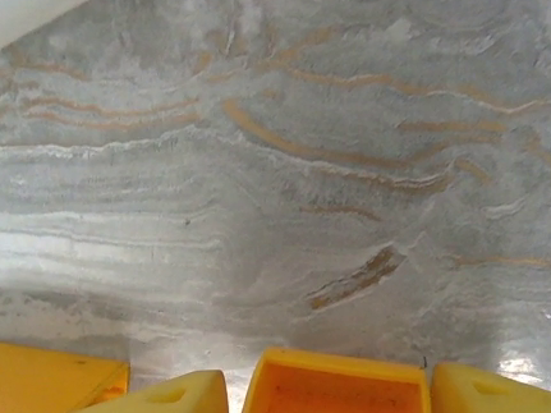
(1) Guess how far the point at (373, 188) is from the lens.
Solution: Around 110 millimetres.
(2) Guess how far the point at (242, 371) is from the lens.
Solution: Around 122 millimetres.
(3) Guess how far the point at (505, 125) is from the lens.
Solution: Around 103 millimetres.
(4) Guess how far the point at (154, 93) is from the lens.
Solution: Around 118 millimetres.
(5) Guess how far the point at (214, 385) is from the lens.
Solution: Around 86 millimetres.
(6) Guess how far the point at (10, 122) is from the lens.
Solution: Around 125 millimetres.
